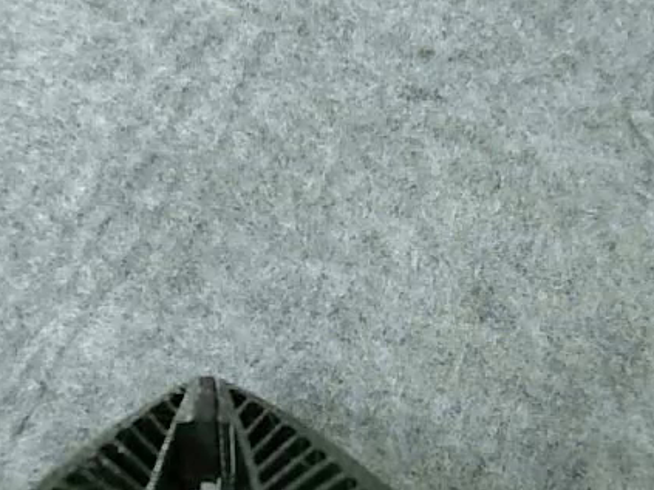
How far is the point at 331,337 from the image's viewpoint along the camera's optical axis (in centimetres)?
16.5

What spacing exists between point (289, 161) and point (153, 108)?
0.124 ft

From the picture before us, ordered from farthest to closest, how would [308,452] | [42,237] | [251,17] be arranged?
[251,17] → [42,237] → [308,452]

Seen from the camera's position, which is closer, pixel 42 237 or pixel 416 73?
pixel 42 237

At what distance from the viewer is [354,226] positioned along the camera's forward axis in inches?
6.93

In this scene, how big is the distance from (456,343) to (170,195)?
7.7 cm

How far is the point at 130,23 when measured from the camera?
18.8cm

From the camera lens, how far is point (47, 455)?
146 millimetres

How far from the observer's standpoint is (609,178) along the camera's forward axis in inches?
7.50

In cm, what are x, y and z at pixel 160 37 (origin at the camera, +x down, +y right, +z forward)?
(-5.5, -4.5, 18.8)

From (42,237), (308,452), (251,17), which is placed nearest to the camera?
(308,452)

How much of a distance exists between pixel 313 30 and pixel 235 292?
0.078m

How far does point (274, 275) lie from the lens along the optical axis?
168 millimetres

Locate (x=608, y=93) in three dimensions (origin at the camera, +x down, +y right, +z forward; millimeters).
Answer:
(-40, 74, 200)

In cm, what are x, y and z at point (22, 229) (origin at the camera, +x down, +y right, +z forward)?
(-0.4, -7.3, 16.3)

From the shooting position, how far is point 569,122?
0.195 metres

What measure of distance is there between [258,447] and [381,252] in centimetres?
7.7

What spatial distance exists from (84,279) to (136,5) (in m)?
0.078

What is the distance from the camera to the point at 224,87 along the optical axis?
185 millimetres

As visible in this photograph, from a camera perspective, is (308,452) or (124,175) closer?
(308,452)

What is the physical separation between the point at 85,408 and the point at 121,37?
3.86 inches

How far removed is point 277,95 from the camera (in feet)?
0.611

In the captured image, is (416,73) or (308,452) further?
(416,73)
